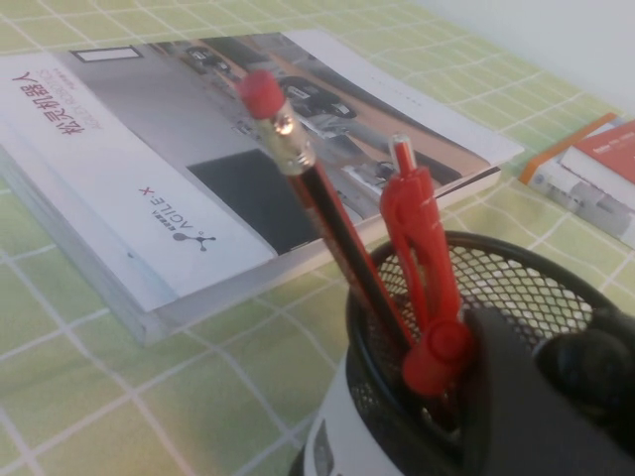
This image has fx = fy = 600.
Q: Which is closer to the camera if you compare point <122, 69> and the red pen at <417, 239>?
A: the red pen at <417, 239>
Q: Depth estimate for point <108, 456>, please.
A: approx. 8.4 inches
Q: The pencil at <299, 169> closer than point <572, 149>? Return a boolean.
A: true
Q: point <197, 103> further from lens than point <416, 236>
Return a boolean.
A: true
Q: Point <115, 103> vs point <180, 383>: is the first one nearer the camera? Return a boolean.
A: false
